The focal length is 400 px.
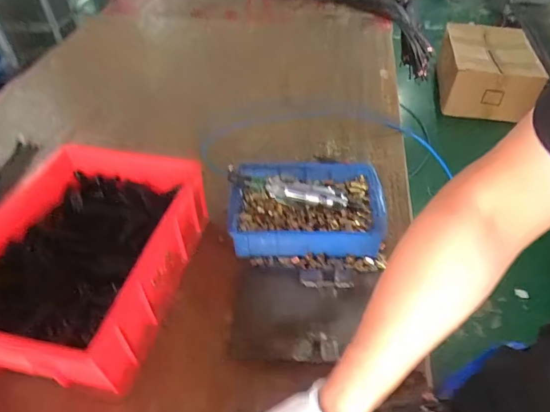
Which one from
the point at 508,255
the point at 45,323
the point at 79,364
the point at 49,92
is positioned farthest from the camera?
the point at 49,92

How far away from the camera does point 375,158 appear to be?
1006mm

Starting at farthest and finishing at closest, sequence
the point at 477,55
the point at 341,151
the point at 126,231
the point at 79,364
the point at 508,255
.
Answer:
the point at 477,55, the point at 341,151, the point at 126,231, the point at 79,364, the point at 508,255

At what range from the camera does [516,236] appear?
352 mm

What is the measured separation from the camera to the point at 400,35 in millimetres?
1836

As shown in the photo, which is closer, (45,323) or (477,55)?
(45,323)

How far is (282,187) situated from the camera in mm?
806

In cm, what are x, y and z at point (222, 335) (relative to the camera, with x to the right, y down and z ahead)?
(-8.9, 21.9, 68.3)

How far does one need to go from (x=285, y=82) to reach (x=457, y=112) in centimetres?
136.2

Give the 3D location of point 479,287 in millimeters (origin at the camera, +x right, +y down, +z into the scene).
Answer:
(190, 76, 373)

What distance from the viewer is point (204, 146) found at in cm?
173.6

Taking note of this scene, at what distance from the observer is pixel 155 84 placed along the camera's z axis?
154.4 centimetres

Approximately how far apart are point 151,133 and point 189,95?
229 mm

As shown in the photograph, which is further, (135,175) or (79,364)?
(135,175)

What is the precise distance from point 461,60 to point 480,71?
0.527ft

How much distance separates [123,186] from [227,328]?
1.184ft

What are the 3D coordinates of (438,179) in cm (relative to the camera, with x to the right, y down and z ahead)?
(86.5, -13.9, 212.5)

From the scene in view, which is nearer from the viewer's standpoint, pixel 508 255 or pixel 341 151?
pixel 508 255

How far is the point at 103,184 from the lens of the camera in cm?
81.5

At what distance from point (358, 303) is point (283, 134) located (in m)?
0.505

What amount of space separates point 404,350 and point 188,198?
1.671ft

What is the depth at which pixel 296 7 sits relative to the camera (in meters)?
1.663

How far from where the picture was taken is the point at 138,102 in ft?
5.211
